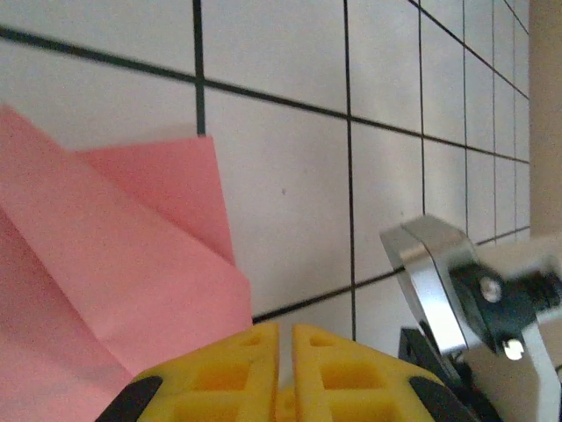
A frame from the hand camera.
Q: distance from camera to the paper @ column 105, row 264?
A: 11.1 cm.
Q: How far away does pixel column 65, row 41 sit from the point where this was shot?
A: 10.3 cm.
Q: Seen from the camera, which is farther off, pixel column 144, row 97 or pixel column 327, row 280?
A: Pixel column 327, row 280.
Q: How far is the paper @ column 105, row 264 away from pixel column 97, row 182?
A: 2.6 cm.
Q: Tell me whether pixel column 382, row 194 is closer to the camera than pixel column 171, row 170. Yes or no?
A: No.
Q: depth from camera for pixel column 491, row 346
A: 10.7 cm.
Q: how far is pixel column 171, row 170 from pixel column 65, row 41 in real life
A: 5.0 cm.
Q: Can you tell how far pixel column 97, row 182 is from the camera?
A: 10.9 cm.
